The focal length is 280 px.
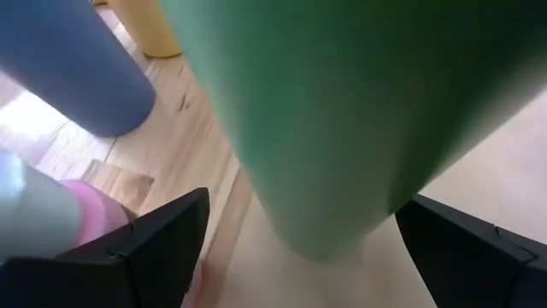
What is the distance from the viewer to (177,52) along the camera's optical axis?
0.621 feet

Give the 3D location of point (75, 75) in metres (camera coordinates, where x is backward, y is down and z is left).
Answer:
(-0.130, -0.038, 0.095)

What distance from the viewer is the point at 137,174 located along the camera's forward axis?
0.520ft

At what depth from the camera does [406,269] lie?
13.3 cm

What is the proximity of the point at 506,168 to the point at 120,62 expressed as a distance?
0.218 m

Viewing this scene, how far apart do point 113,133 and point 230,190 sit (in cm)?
8.1

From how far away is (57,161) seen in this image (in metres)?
0.165

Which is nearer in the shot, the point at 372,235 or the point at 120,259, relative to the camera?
the point at 120,259

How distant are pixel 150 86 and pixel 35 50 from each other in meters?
0.066

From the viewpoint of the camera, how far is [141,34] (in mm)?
177

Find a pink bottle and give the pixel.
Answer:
(85, 201)

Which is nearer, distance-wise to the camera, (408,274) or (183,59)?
(408,274)

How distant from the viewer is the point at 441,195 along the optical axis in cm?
14.6

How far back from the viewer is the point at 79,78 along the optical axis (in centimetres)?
13.2

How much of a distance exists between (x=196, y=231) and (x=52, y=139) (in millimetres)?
140

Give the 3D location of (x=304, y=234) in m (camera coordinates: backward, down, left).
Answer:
(-0.101, 0.029, -0.011)

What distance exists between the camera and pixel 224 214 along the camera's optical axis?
0.483ft

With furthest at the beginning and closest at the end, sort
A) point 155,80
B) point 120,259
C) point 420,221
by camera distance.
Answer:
point 155,80 > point 420,221 > point 120,259
